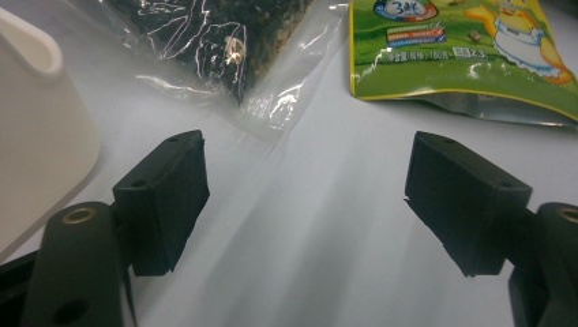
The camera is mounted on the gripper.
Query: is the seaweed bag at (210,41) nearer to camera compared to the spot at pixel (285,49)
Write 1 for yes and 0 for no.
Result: 1
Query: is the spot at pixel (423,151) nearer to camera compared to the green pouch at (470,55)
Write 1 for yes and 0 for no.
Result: 1
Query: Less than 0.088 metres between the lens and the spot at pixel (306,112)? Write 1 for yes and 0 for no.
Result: 0
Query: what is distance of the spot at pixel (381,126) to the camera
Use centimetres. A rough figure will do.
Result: 16 centimetres
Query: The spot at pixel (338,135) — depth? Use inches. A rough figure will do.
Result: 6 inches
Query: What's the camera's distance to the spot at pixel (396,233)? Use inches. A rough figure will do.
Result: 5 inches
